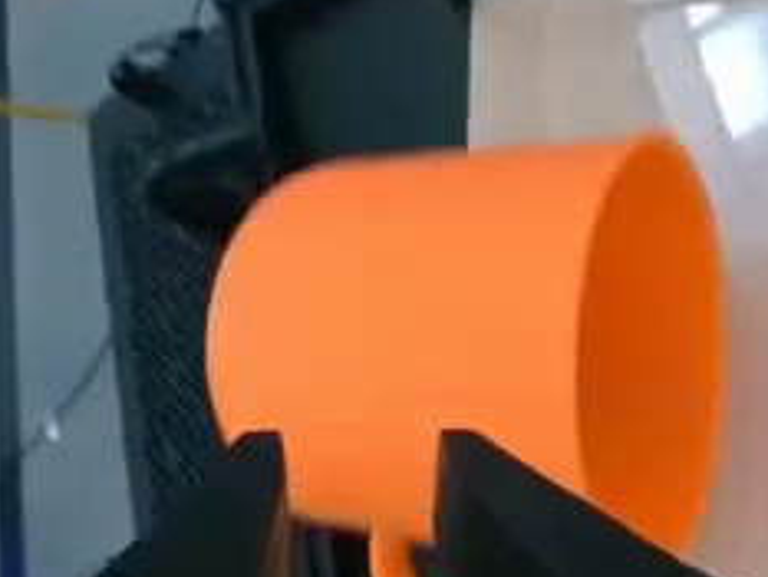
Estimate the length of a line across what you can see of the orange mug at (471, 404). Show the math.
Actual size ~ 11.4 cm
Edges: (220, 426), (725, 383)
Size in pixels = sqrt((725 - 220)**2 + (426 - 383)**2) = 507 px
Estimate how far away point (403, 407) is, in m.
0.20
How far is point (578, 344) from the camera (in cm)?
18.1
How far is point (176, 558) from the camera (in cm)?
7.6
